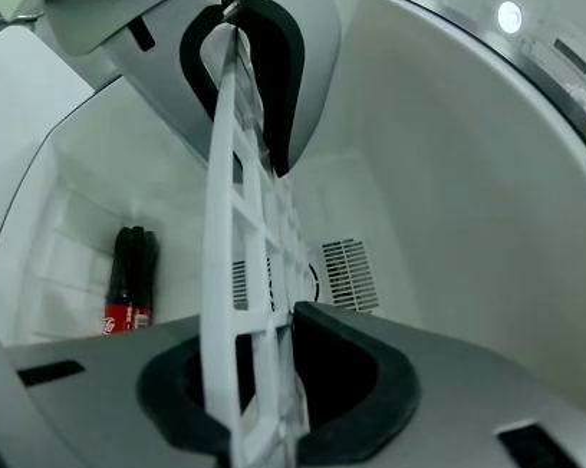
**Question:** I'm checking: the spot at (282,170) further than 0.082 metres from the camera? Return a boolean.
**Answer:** True

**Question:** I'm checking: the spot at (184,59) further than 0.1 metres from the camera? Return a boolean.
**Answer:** False

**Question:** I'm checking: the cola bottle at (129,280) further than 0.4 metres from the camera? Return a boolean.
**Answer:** False

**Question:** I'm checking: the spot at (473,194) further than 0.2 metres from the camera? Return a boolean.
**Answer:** False

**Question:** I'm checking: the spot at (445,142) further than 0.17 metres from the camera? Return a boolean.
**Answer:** False

